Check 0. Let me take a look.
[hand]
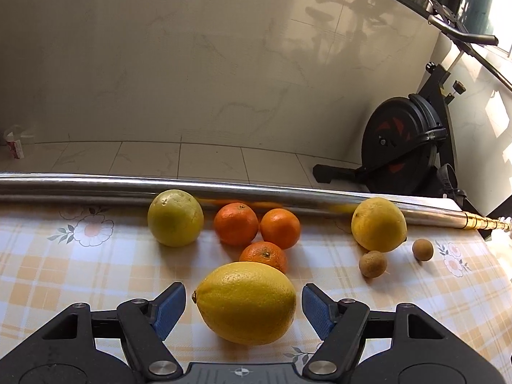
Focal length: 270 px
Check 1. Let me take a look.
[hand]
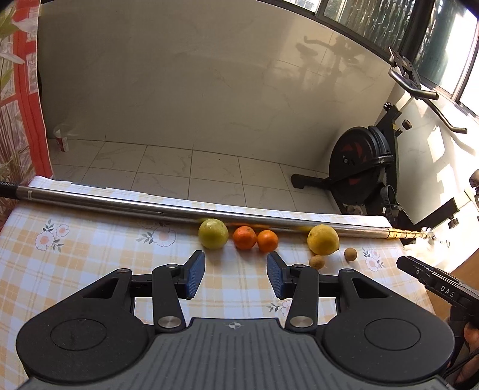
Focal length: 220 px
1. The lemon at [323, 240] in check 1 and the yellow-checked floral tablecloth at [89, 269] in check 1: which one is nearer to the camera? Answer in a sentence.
Of the lemon at [323, 240] in check 1 and the yellow-checked floral tablecloth at [89, 269] in check 1, the one in front from the camera's view is the yellow-checked floral tablecloth.
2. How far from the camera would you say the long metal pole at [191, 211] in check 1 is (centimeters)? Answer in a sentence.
The long metal pole at [191, 211] in check 1 is at a depth of 34.6 cm.
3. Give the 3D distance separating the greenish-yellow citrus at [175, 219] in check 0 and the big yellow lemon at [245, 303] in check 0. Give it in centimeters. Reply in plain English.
Straight-line distance, the greenish-yellow citrus at [175, 219] in check 0 to the big yellow lemon at [245, 303] in check 0: 9.1 cm.
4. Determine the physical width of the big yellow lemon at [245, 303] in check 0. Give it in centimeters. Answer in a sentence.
Measured across, the big yellow lemon at [245, 303] in check 0 comes to 6.0 cm.
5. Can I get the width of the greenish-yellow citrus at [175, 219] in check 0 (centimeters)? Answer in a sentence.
The width of the greenish-yellow citrus at [175, 219] in check 0 is 4.4 cm.
